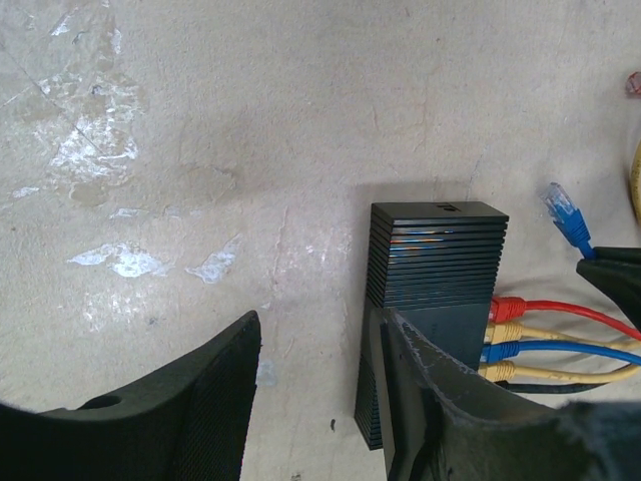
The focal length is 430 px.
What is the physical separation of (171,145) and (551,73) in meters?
0.201

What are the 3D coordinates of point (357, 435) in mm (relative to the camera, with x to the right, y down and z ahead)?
(24, 126, 275)

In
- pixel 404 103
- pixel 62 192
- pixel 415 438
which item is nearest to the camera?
pixel 415 438

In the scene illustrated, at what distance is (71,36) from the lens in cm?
16.9

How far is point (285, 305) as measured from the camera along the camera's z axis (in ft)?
0.758

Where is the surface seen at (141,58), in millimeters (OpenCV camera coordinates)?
(-72, -73, 178)

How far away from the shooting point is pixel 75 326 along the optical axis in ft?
0.673

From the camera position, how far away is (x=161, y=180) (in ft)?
0.638

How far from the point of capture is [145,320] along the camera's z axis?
21.3 centimetres

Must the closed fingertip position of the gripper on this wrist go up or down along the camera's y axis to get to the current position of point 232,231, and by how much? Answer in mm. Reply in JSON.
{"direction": "up", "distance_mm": 30}

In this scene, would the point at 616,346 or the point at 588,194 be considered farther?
the point at 616,346

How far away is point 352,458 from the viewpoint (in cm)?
28.1

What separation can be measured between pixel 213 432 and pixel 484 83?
20.8cm

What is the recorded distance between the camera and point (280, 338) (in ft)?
0.776

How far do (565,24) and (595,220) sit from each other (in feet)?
0.409

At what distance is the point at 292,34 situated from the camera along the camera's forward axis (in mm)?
189

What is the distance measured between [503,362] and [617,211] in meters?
0.128

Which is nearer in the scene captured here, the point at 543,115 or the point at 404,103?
the point at 404,103

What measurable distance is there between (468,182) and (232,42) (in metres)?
0.140

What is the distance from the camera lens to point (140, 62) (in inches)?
7.00

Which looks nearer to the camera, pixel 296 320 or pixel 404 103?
pixel 404 103

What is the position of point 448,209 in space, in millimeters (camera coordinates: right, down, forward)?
(67, -16, 221)

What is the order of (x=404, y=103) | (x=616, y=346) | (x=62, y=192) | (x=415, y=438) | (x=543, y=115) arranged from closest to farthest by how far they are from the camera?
(x=415, y=438) → (x=62, y=192) → (x=404, y=103) → (x=543, y=115) → (x=616, y=346)

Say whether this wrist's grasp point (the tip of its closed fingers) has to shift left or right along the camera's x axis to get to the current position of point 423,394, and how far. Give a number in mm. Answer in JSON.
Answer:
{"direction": "right", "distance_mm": 19}

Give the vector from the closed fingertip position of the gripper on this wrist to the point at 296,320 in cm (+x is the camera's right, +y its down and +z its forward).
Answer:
(-1.4, 1.8, 8.7)

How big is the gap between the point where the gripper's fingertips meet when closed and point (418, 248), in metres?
0.079

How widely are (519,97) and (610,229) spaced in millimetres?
123
